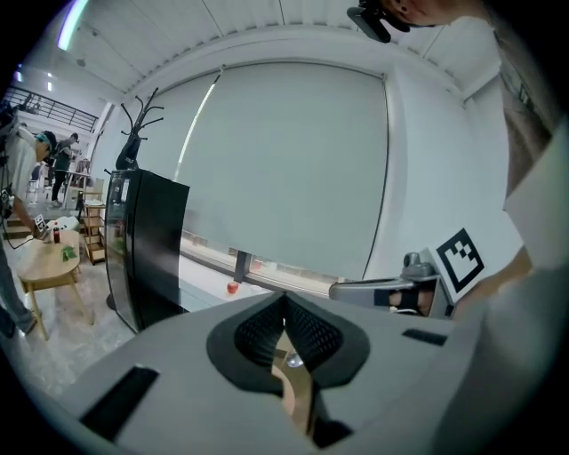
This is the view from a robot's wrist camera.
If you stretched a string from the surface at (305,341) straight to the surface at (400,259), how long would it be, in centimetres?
Around 86 centimetres
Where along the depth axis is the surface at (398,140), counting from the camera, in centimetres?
Around 67 centimetres
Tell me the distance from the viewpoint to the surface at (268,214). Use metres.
Around 0.92 metres
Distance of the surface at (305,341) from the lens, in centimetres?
Around 7 centimetres
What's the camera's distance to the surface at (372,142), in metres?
Around 0.79 metres
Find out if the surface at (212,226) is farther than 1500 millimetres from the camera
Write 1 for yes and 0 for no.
0
